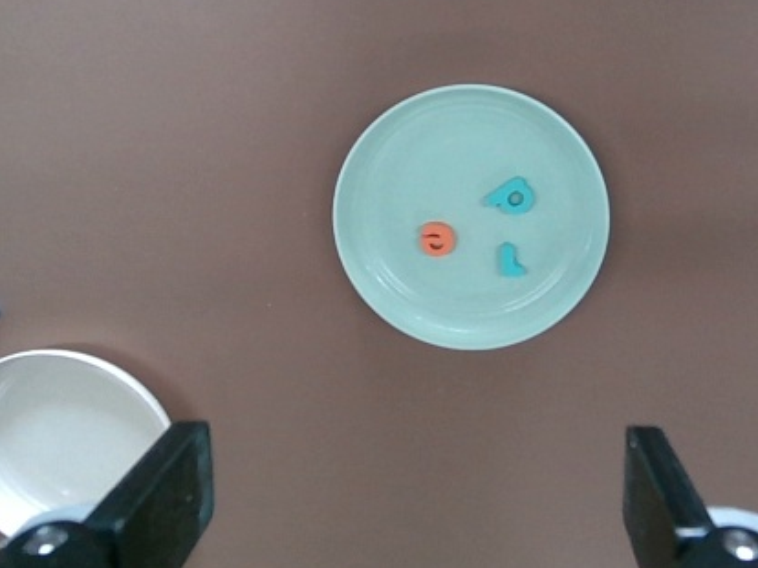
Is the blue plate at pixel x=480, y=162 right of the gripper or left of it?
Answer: right
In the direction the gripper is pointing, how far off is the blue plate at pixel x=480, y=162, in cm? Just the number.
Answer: 36.6
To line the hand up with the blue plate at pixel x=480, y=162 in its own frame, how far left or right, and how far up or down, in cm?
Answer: right by 2.1 / up by 3.4
